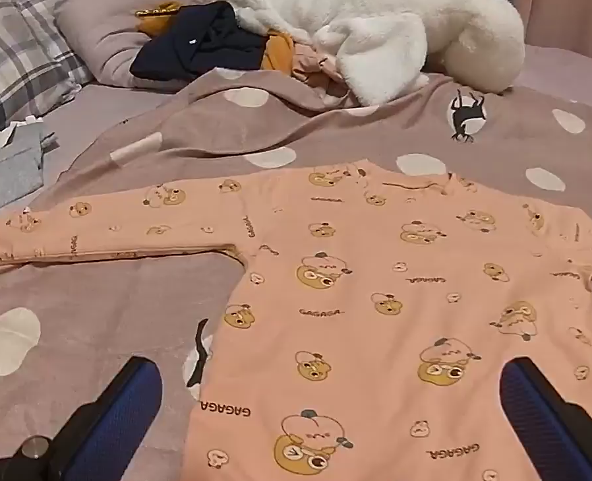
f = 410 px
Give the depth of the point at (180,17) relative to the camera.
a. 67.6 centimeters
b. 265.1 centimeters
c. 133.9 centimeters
a.
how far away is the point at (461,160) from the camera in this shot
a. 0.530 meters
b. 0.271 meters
a.
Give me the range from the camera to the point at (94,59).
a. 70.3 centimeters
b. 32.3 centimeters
a.
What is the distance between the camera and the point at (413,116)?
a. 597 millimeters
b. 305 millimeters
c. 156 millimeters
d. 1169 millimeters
a.
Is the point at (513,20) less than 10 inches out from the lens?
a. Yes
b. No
b.
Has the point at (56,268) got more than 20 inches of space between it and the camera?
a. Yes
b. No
b.
